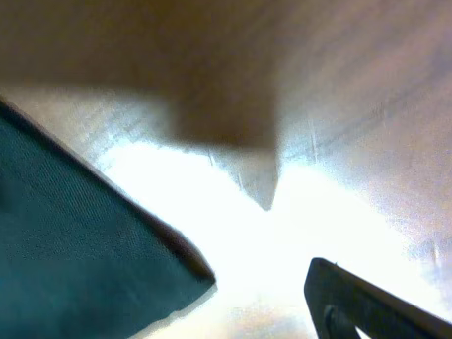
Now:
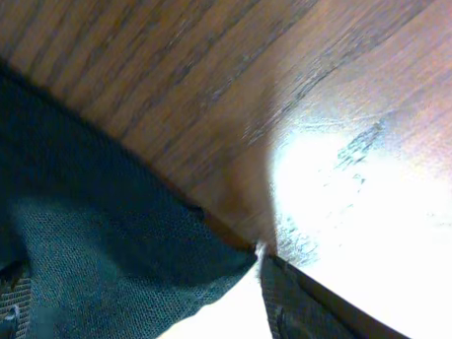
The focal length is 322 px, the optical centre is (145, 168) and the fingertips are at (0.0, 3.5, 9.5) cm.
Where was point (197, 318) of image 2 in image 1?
[174, 329]
